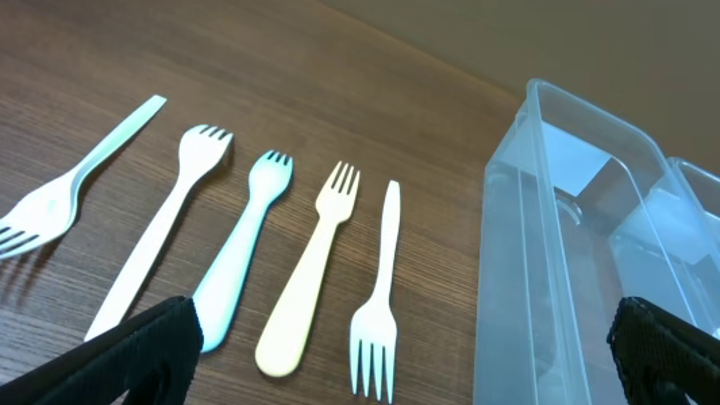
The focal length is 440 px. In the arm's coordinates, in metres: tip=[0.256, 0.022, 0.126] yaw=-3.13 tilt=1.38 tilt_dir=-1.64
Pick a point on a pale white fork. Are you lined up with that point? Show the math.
Pale white fork: pixel (38, 220)
Going straight down, the gripper lands: below the picture
Error right in the picture ≈ -0.140 m
Error up in the picture ≈ 0.097 m
Picture right, in the arm's axes = (cos(yaw), sin(yaw)) = (cos(-3.13), sin(-3.13)) = (-1.000, -0.012)
Picture up, in the arm's axes = (-sin(yaw), cos(yaw)) = (0.012, -1.000)
Move = error right × picture right + error up × picture up = -0.140 × (-1.000, -0.012) + 0.097 × (0.012, -1.000) = (0.141, -0.095) m
New position = tip + move = (0.256, 0.022) + (0.141, -0.095) = (0.397, -0.073) m
Distance to move = √(0.141² + (-0.095)²) = 0.170 m
Lined up (within 0.02 m)? 0.170 ≥ 0.02, so no
